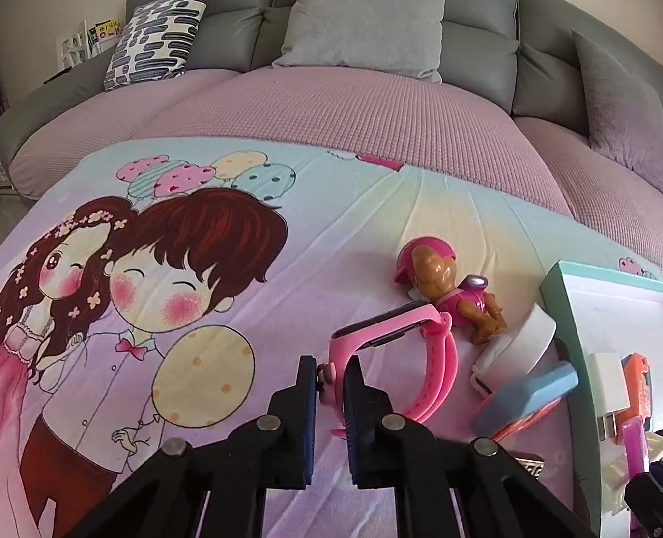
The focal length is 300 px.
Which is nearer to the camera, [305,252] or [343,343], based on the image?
[343,343]

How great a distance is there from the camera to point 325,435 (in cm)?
13.5

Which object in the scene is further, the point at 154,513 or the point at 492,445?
the point at 492,445

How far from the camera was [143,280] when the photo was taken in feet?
0.61

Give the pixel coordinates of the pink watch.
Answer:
[395,343]

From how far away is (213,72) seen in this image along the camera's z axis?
72.8cm

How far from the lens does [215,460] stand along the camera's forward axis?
0.06m

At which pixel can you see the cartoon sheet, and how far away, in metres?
(203, 380), 0.151 metres

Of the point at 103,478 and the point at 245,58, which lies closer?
the point at 103,478

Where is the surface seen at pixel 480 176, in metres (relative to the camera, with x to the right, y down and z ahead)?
(0.187, -0.119, 0.335)

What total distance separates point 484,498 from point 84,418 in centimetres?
20.6

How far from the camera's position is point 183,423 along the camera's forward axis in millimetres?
133

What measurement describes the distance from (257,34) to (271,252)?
0.93m

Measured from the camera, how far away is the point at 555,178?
1.390ft

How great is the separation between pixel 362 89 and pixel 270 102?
17.1 centimetres

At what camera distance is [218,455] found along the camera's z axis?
65 mm

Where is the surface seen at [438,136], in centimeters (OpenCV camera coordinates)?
(14.7, -18.5, 37.2)

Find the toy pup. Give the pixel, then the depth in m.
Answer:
[449,289], 0.172 m

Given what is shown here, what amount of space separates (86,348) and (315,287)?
0.17 metres

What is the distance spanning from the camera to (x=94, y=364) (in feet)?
0.48
